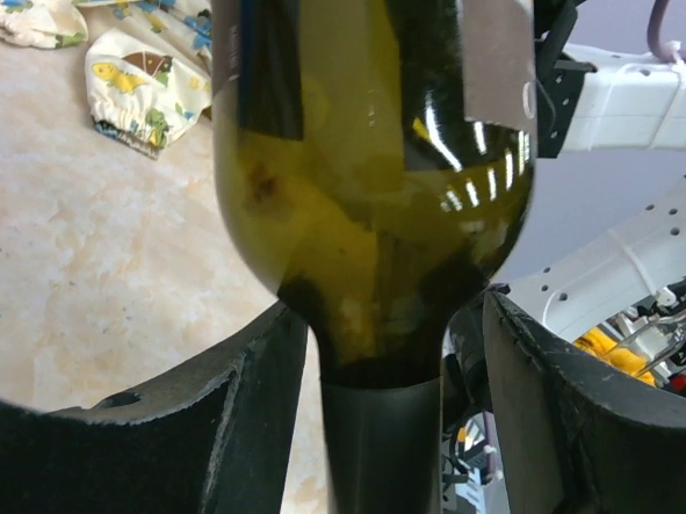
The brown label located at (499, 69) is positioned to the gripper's right.
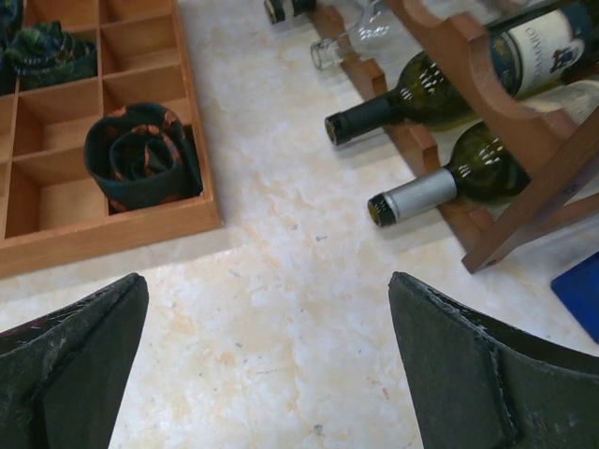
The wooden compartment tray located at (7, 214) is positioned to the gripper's left.
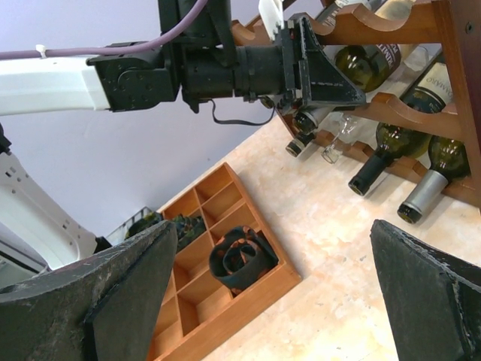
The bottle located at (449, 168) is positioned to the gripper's right.
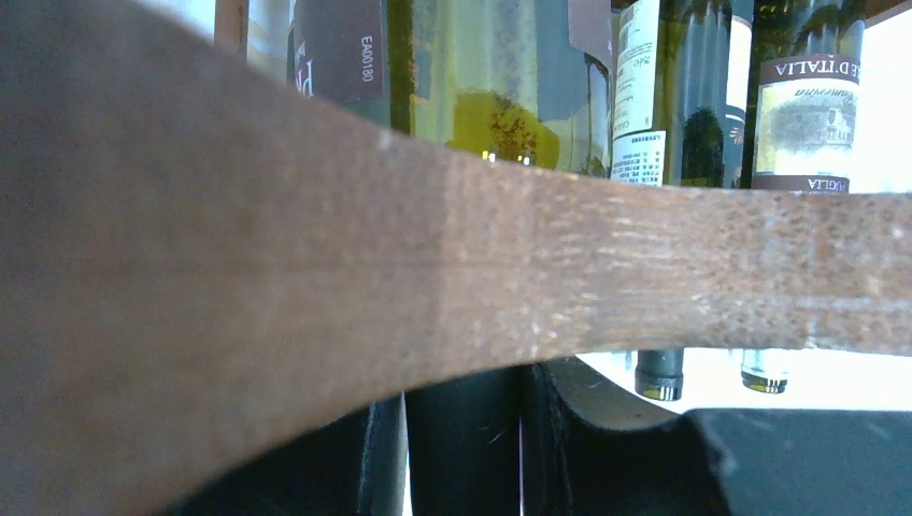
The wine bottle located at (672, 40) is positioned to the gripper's right.
